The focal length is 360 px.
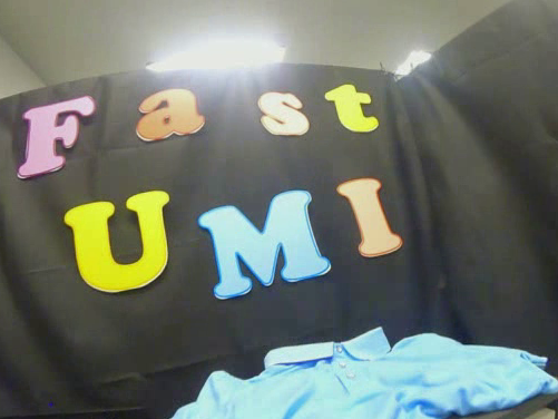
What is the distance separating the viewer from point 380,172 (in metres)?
1.298

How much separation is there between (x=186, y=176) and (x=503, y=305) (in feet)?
3.591

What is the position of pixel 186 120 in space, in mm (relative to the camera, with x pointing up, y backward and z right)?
(364, -1219, -322)

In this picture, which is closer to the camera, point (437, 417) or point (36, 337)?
point (437, 417)

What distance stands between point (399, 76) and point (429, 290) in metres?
1.129

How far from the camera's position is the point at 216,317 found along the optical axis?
3.257ft

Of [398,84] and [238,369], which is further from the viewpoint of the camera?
[398,84]

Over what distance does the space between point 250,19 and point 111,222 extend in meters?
1.854

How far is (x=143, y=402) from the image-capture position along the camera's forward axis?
0.832m

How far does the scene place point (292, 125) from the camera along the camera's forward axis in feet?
4.304

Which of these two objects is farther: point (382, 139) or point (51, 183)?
point (382, 139)

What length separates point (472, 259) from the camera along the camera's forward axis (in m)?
1.055

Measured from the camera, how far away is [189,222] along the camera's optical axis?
110.0 cm

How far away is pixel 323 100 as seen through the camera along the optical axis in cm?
140.4

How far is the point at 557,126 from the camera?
2.728 feet

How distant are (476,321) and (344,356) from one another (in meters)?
0.788

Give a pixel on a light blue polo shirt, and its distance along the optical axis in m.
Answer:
[360,402], 0.281 m

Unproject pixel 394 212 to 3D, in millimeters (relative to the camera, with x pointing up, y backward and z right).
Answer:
(-1, -1232, 400)
